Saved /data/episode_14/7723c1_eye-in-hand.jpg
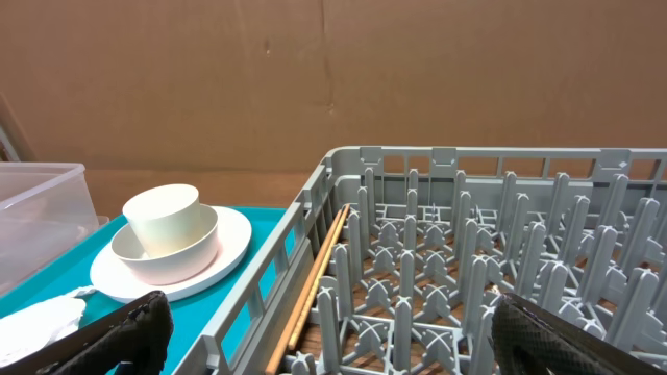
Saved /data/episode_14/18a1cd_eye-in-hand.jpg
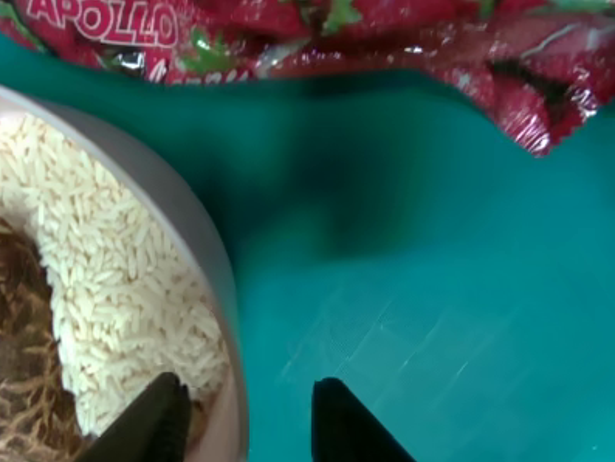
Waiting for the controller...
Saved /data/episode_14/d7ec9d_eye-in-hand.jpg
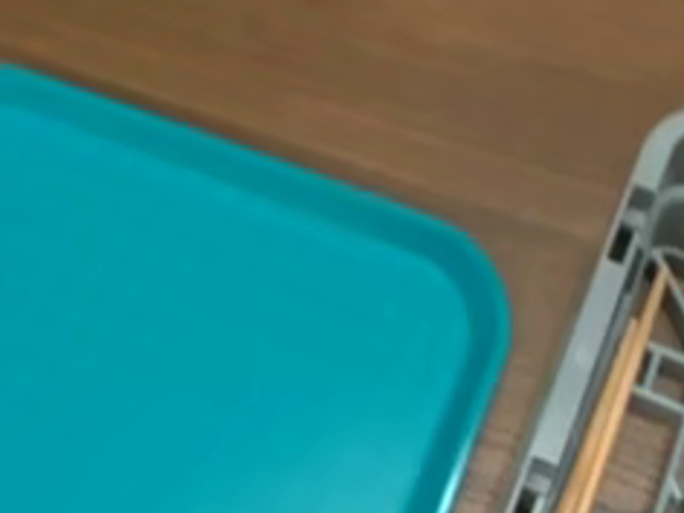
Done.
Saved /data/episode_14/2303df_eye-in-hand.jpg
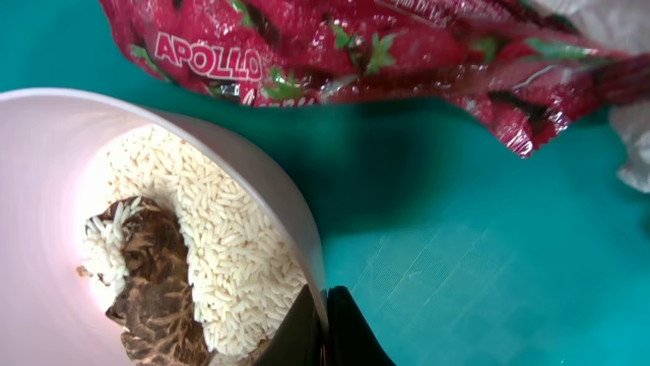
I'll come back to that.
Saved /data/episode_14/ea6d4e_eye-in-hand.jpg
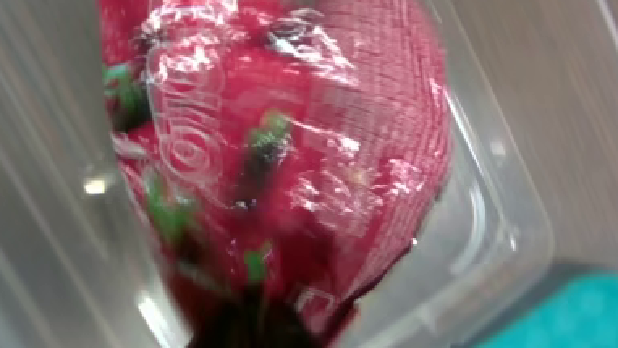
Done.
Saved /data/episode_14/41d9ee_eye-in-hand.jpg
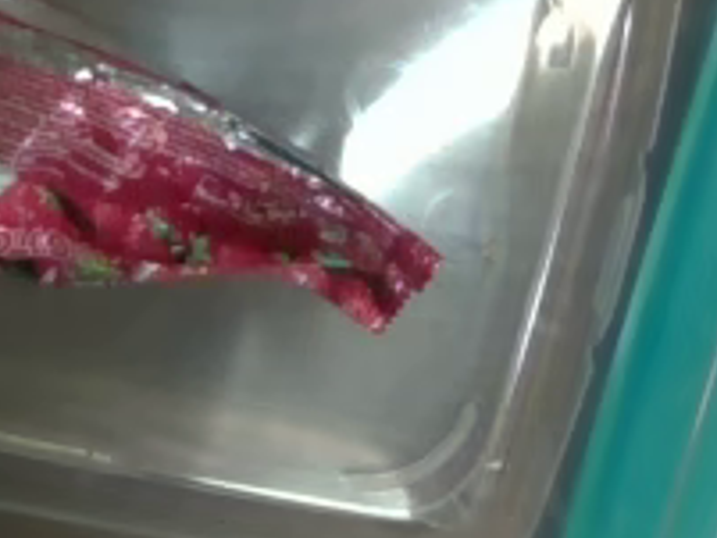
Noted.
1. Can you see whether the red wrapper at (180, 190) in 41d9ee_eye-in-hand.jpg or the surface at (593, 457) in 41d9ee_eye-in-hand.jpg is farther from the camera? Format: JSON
{"result": "surface at (593, 457) in 41d9ee_eye-in-hand.jpg"}
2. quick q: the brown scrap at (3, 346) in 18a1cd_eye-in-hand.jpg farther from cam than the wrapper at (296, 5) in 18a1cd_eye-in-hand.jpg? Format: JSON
{"result": true}
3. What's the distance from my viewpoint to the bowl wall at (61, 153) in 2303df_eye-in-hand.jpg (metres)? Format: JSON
{"result_m": 0.109}
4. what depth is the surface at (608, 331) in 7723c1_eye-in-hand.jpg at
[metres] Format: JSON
{"result_m": 0.253}
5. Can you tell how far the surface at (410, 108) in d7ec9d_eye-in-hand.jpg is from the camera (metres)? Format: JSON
{"result_m": 0.442}
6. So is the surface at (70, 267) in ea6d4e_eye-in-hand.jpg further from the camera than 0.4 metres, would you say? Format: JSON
{"result": false}
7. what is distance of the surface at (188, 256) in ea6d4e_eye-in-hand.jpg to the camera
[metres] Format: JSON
{"result_m": 0.091}
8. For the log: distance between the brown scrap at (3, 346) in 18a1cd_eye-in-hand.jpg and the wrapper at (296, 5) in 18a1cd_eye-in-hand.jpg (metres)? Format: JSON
{"result_m": 0.100}
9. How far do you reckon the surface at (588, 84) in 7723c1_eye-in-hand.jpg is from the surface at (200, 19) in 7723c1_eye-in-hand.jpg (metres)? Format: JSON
{"result_m": 0.625}
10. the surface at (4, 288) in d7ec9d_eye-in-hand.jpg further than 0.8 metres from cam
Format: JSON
{"result": false}
